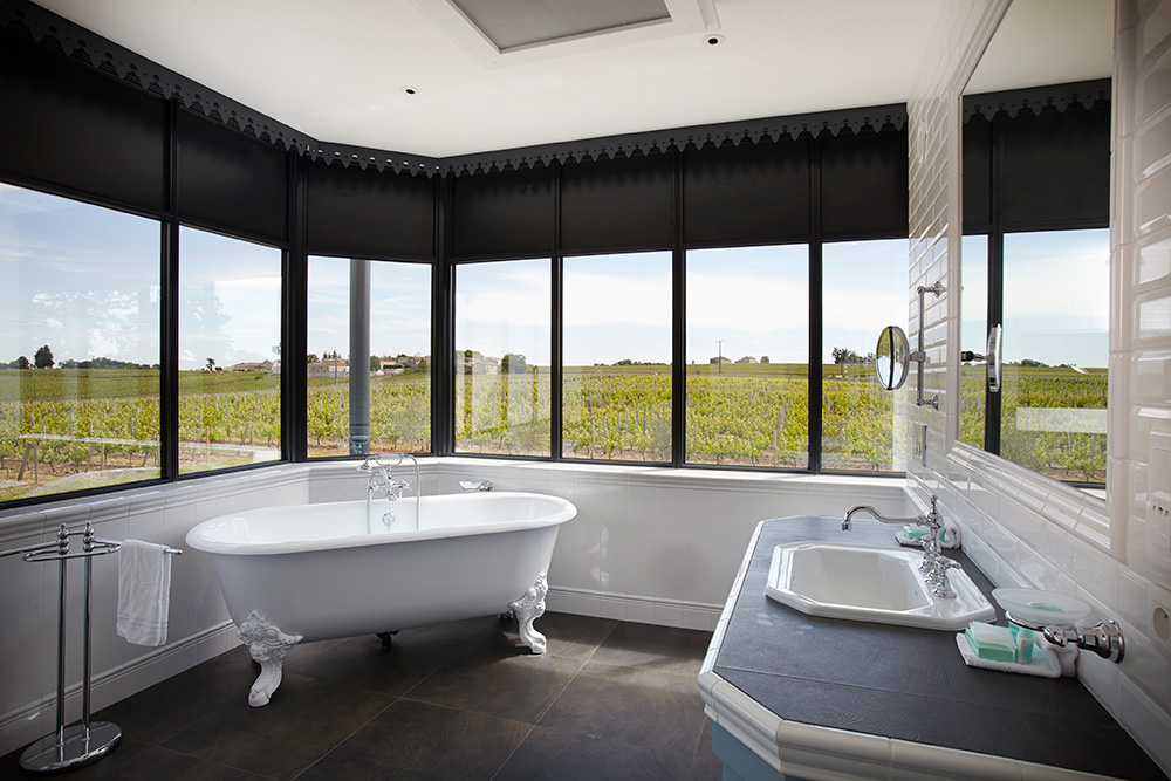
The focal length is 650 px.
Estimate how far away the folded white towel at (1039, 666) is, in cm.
123.0
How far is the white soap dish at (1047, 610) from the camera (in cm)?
115.0
